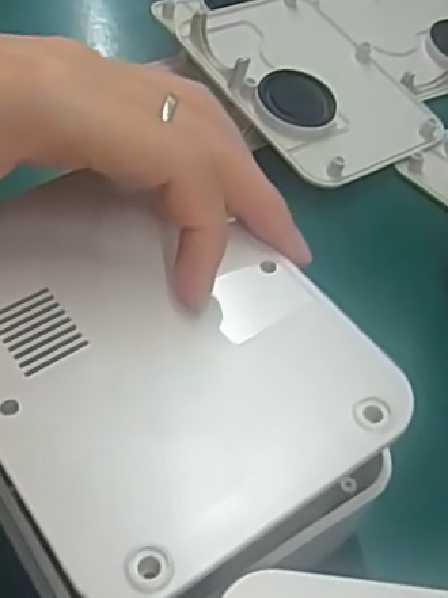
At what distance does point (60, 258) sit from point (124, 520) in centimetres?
8.0

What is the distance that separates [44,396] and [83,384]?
10 millimetres

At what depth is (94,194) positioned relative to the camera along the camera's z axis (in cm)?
24.3

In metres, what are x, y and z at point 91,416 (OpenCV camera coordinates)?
(-0.033, 0.029, 0.197)

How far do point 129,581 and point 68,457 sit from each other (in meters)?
0.033

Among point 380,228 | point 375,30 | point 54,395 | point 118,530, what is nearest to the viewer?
point 118,530

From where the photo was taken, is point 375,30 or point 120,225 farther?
point 375,30

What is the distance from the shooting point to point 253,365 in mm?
208

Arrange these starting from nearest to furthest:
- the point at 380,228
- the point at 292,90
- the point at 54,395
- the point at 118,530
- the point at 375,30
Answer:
the point at 118,530, the point at 54,395, the point at 380,228, the point at 292,90, the point at 375,30

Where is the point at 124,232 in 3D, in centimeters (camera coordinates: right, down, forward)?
(-3.0, -2.0, 23.2)

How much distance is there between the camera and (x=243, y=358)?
0.685ft

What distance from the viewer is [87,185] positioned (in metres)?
0.246

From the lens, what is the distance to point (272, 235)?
0.757 ft

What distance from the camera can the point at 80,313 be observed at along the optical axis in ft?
0.705

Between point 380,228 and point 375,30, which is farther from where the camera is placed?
point 375,30

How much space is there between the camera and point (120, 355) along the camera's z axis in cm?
20.9

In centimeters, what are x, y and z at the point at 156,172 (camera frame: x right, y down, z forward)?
(-1.7, -3.2, 19.6)

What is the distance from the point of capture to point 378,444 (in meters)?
0.197

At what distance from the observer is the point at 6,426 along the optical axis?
19.4cm

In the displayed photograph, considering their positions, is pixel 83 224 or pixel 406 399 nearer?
pixel 406 399

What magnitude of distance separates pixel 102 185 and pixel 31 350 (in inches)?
2.52

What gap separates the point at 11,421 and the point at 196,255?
0.205 ft
